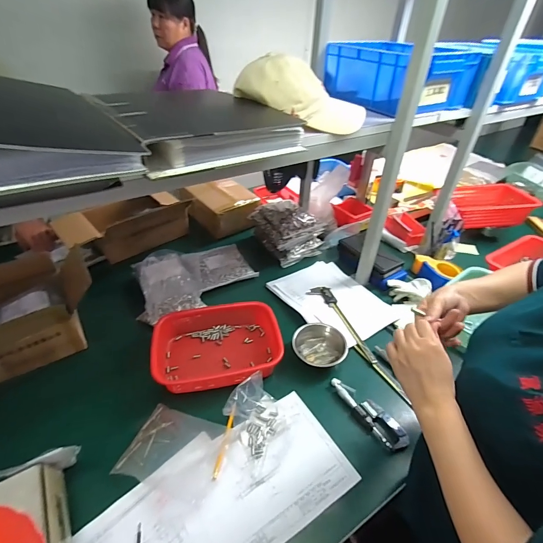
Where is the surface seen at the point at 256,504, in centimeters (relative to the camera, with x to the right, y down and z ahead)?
(-2.5, 39.4, 55.2)

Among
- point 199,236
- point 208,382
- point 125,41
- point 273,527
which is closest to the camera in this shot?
point 273,527

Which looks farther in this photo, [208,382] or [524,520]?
[208,382]

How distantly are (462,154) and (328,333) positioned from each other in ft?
2.01

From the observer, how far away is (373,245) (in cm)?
89.4

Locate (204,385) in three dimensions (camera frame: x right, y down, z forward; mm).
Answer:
(-145, 249, 710)

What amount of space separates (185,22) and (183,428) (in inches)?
54.25

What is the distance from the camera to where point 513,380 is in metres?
0.35

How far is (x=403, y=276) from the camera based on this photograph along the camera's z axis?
3.261 feet

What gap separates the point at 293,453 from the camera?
2.021ft

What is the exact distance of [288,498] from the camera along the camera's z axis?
0.56 m

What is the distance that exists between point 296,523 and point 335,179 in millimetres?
931

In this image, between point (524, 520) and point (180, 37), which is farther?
point (180, 37)

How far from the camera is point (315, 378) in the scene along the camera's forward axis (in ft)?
2.46

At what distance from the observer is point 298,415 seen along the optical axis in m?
0.67

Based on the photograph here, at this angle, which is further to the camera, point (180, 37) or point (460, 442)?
point (180, 37)

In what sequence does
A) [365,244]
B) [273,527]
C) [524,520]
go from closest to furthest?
[524,520], [273,527], [365,244]

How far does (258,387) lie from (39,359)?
49.1cm

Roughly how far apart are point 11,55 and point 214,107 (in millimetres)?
878

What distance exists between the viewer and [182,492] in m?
0.56

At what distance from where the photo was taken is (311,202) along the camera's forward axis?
3.605ft

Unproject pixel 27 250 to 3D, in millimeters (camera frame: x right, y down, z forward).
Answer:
(-750, -64, 1002)

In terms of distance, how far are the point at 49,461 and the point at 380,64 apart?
3.247 ft
